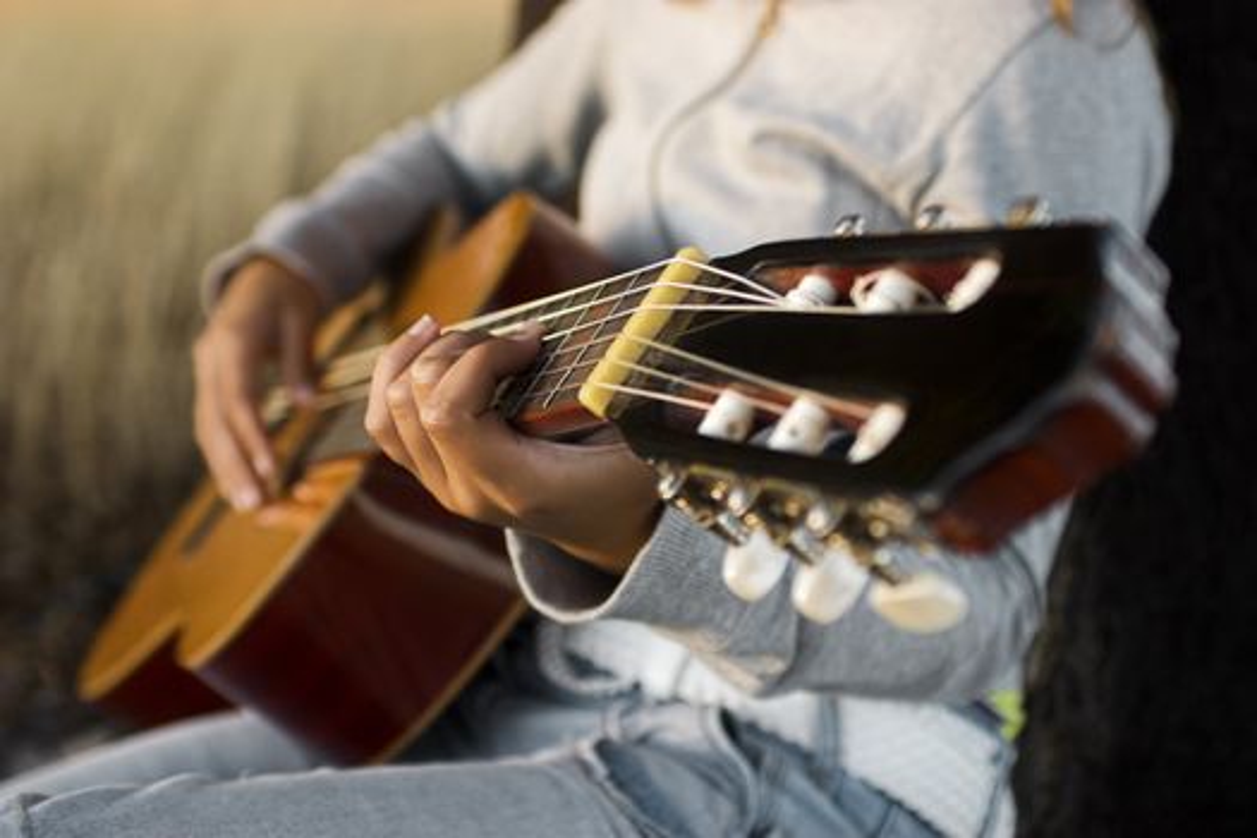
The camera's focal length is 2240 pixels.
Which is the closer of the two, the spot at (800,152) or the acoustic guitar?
the acoustic guitar
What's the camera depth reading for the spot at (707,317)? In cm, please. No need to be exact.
110 cm
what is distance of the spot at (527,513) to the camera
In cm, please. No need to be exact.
119 cm
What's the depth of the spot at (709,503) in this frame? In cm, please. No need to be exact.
104 cm
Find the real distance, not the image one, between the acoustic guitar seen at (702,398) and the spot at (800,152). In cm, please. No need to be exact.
50 cm
